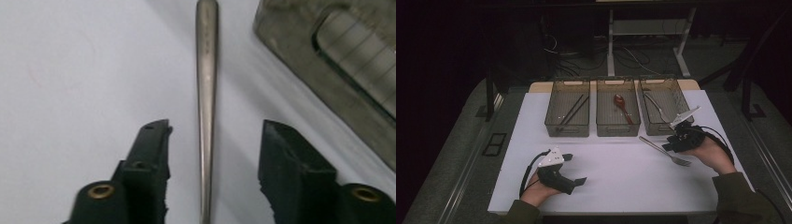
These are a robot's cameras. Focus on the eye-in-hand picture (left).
**Question:** depth of the fork at (x=206, y=126)
Use centimetres. A rough figure will do.
**Answer:** About 15 cm

**Question:** Compare the depth of the spot at pixel (x=37, y=32) and the spot at pixel (x=130, y=194). Which is farther?
**Answer:** The spot at pixel (x=37, y=32)

**Question:** If I'm looking through this camera, how far away is the spot at pixel (x=90, y=57) (centimetres)? A rough figure will do.
**Answer:** About 17 cm

**Question:** How far into the scene is the spot at pixel (x=244, y=86), counting from the camera (centimetres)? A rough figure will do.
**Answer:** About 16 cm

